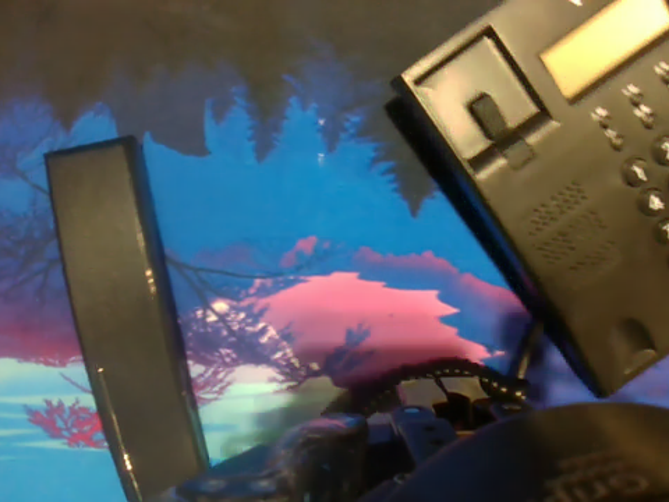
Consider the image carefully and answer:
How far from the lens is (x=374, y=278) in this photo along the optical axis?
1.149 ft

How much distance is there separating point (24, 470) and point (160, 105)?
0.215 m

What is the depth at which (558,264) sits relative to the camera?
31.2 centimetres

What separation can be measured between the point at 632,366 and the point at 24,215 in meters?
0.337

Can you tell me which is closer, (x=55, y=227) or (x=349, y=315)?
(x=55, y=227)

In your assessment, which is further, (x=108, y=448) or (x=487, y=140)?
(x=108, y=448)

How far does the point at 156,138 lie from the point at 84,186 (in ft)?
0.169

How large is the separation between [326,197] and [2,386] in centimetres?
20.7

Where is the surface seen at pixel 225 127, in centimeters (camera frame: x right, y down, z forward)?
(-6.0, -6.8, 34.8)

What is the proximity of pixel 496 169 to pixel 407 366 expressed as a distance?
11.9cm

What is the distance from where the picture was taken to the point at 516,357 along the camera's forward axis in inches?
13.83

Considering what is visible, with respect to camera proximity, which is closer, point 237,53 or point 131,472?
point 131,472

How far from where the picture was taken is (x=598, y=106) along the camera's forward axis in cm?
30.3

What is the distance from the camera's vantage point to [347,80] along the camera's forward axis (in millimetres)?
349

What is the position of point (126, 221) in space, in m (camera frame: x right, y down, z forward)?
(-0.104, -0.015, 0.314)

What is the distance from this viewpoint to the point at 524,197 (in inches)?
12.02

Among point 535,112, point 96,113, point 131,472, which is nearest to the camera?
point 535,112

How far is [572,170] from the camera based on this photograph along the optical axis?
305 millimetres

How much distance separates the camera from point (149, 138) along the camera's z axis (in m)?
0.348

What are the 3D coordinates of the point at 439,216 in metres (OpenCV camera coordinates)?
(0.058, -0.019, 0.350)

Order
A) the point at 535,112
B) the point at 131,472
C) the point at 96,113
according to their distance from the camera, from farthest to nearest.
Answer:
the point at 96,113 > the point at 131,472 > the point at 535,112

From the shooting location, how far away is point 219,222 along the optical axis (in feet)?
1.143
